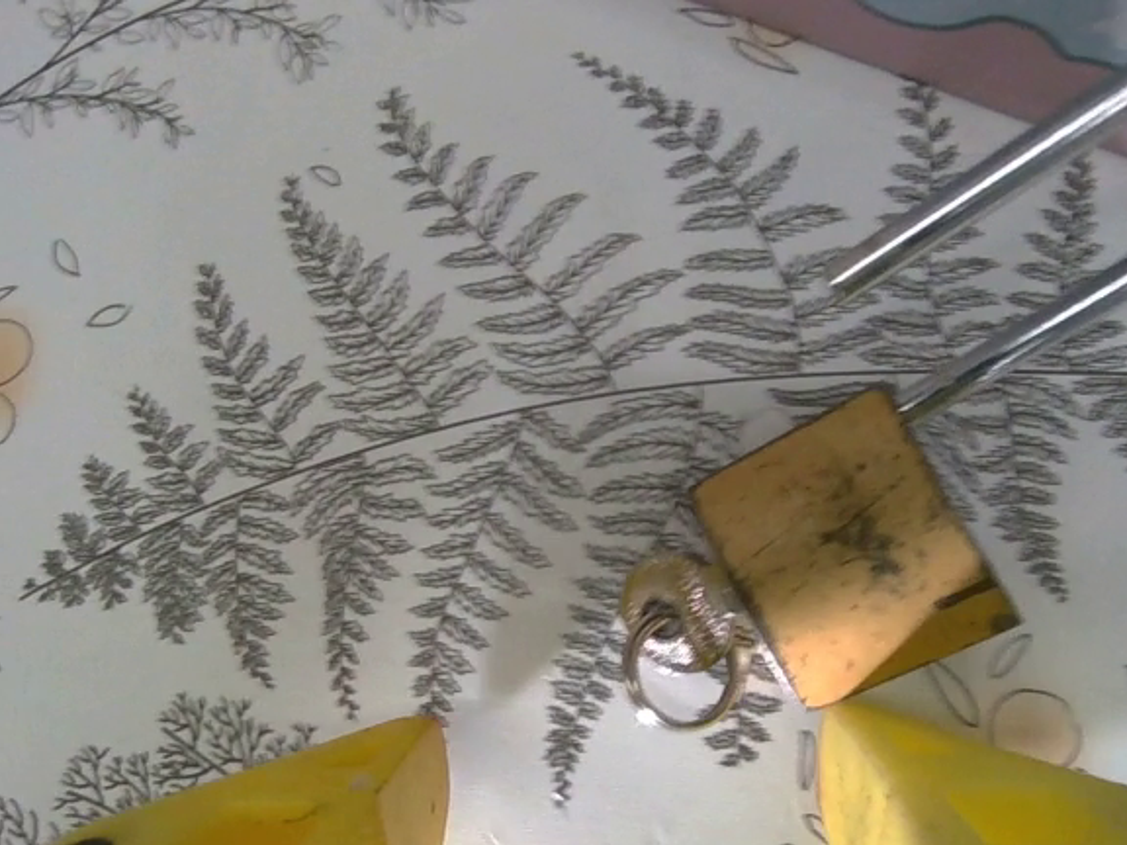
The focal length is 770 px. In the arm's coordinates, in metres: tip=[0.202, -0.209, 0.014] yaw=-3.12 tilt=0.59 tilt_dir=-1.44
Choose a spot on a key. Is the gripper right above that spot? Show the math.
Key: pixel (693, 613)
Going straight down, the gripper lands at: (633, 743)
Gap right in the image ~ 0.008 m
Gap up in the image ~ 0.016 m
Image right, in the arm's axes = (cos(yaw), sin(yaw)) = (cos(-3.12), sin(-3.12)) = (-1.000, -0.022)
Image up, in the arm's axes = (-sin(yaw), cos(yaw)) = (0.022, -1.000)
Move = gap right * image right + gap up * image up = 0.008 * (-1.000, -0.022) + 0.016 * (0.022, -1.000) = (-0.008, -0.016) m
Goal = tip + move = (0.202, -0.209) + (-0.008, -0.016) = (0.194, -0.225) m
Length of the move = sqrt((-0.008)**2 + (-0.016)**2) = 0.018 m
Lined up (within 0.02 m)? 0.018 < 0.02, so yes
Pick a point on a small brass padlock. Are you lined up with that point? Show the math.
Small brass padlock: pixel (846, 538)
Going straight down, the gripper lands at: (633, 743)
Gap right in the image ~ 0.027 m
Gap up in the image ~ 0.025 m
Image right, in the arm's axes = (cos(yaw), sin(yaw)) = (cos(-3.12), sin(-3.12)) = (-1.000, -0.022)
Image up, in the arm's axes = (-sin(yaw), cos(yaw)) = (0.022, -1.000)
Move = gap right * image right + gap up * image up = 0.027 * (-1.000, -0.022) + 0.025 * (0.022, -1.000) = (-0.026, -0.026) m
Goal = tip + move = (0.202, -0.209) + (-0.026, -0.026) = (0.176, -0.235) m
Length of the move = sqrt((-0.026)**2 + (-0.026)**2) = 0.037 m
Lined up (within 0.02 m)? 0.037 >= 0.02, so no
